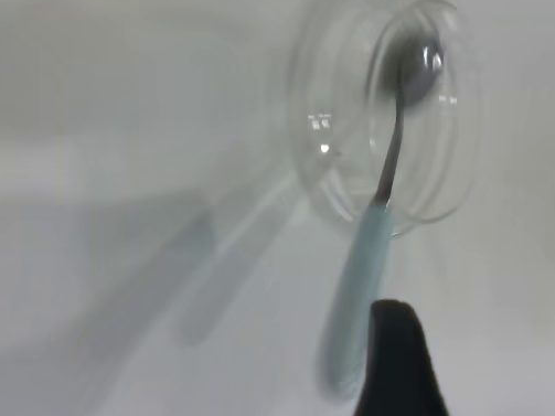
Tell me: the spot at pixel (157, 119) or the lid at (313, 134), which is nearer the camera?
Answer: spot at pixel (157, 119)
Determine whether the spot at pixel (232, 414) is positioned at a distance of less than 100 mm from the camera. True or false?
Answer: False
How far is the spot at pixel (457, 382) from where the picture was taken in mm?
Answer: 306
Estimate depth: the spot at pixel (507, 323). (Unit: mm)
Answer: 337
